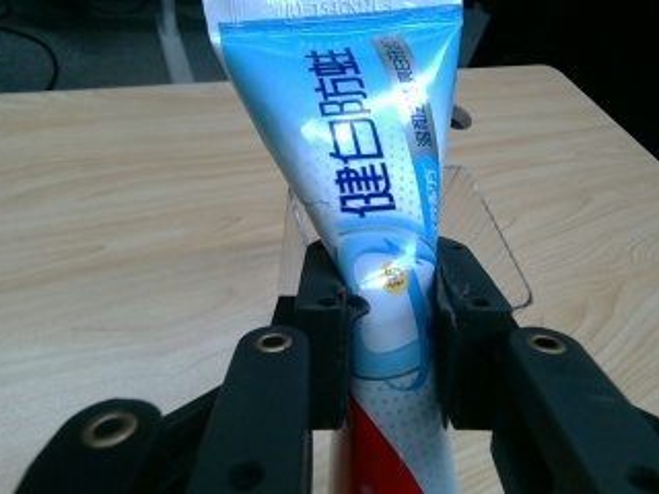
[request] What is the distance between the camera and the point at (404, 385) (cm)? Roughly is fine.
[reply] About 8 cm
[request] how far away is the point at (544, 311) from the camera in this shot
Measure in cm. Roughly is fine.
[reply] About 36 cm
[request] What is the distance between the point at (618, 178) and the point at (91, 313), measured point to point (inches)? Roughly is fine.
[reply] About 21 in
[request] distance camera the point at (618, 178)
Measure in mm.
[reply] About 498 mm
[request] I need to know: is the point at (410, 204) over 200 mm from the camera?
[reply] No
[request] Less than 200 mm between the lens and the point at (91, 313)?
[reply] No
